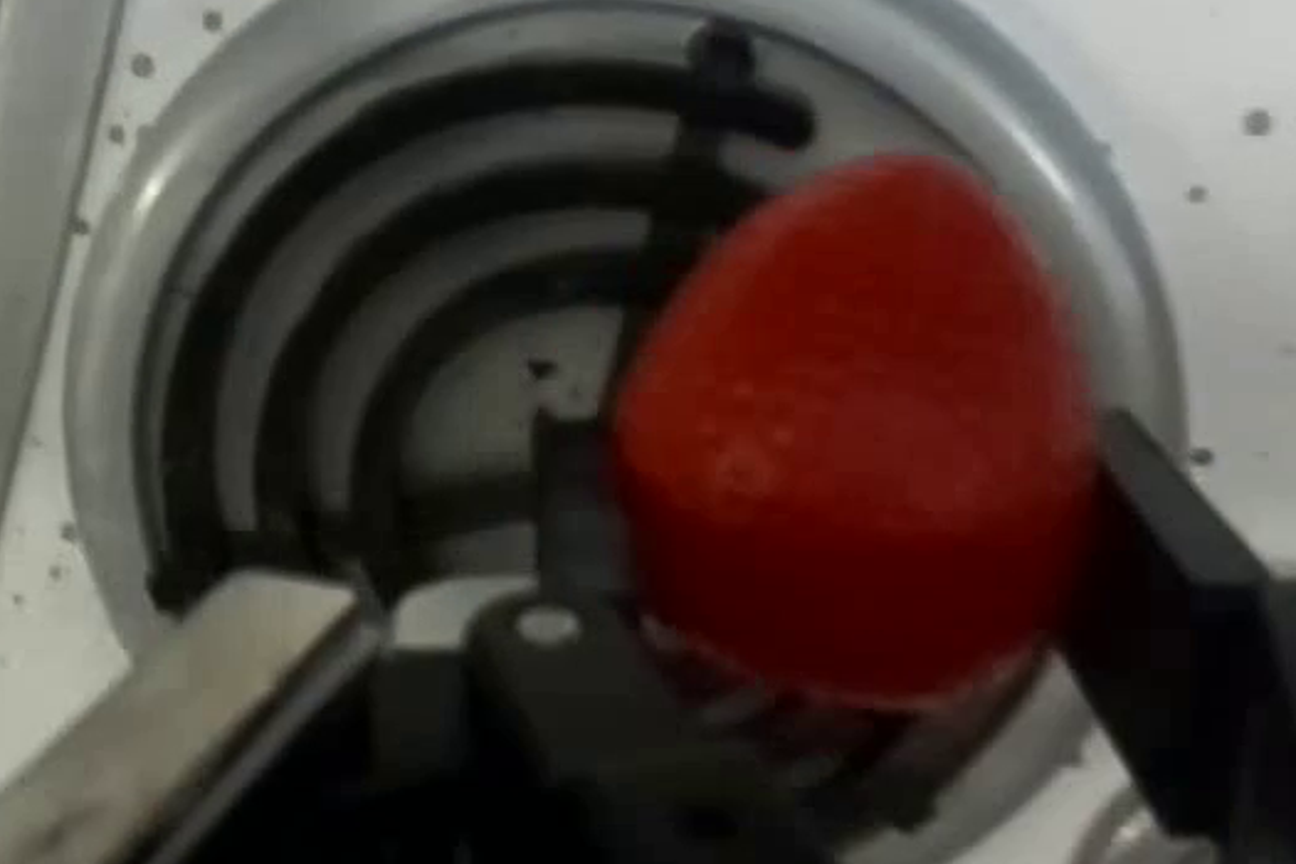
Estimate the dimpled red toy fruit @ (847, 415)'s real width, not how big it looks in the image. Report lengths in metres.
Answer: 0.04 metres
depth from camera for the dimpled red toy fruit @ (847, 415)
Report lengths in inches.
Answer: 6 inches
